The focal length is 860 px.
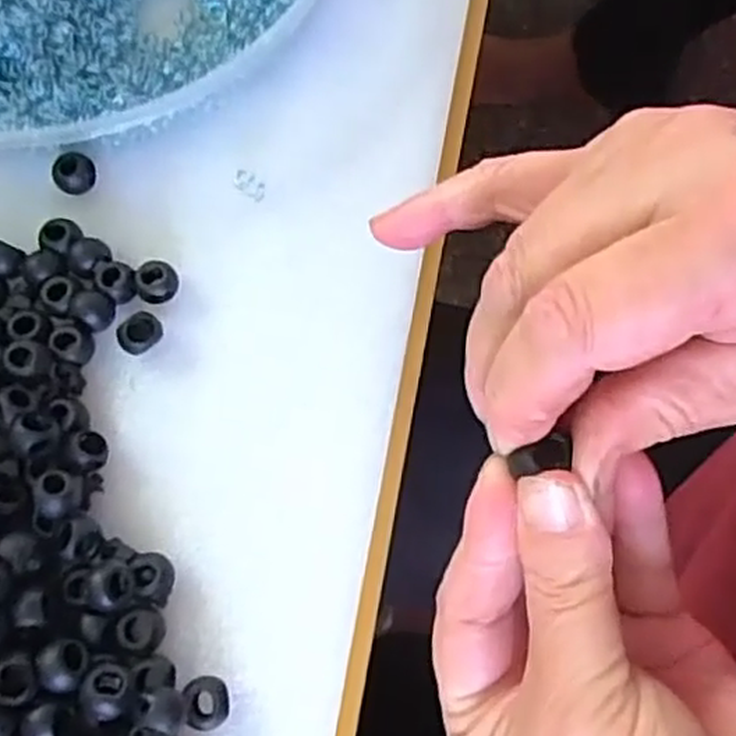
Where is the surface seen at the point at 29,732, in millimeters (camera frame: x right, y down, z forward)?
(-102, 110, 266)

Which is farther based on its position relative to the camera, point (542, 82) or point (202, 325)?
point (542, 82)

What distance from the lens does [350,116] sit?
349 mm

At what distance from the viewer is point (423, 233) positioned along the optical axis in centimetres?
23.6

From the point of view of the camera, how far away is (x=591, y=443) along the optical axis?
0.647ft

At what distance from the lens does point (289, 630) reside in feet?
0.948

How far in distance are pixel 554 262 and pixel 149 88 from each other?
0.222 metres

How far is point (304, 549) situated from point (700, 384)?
151 millimetres

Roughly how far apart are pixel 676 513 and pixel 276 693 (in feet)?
0.458

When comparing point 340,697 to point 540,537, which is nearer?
point 540,537

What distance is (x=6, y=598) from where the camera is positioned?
269mm

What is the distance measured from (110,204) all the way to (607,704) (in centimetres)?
25.6

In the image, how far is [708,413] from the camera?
19.8 cm

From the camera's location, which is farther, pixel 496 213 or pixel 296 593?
pixel 296 593

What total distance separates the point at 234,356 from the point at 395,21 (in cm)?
16.8

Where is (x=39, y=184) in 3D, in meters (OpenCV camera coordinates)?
(-0.130, -0.073, 0.342)

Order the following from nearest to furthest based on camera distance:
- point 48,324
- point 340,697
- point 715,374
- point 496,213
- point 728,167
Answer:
point 728,167
point 715,374
point 496,213
point 340,697
point 48,324

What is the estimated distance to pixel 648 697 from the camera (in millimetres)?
193

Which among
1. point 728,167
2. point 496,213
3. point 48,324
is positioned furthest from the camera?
point 48,324

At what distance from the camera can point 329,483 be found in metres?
0.302

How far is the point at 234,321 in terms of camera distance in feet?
1.066

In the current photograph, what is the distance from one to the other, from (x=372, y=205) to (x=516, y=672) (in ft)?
0.608

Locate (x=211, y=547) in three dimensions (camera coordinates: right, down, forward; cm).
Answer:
(-5.3, 6.1, 29.7)
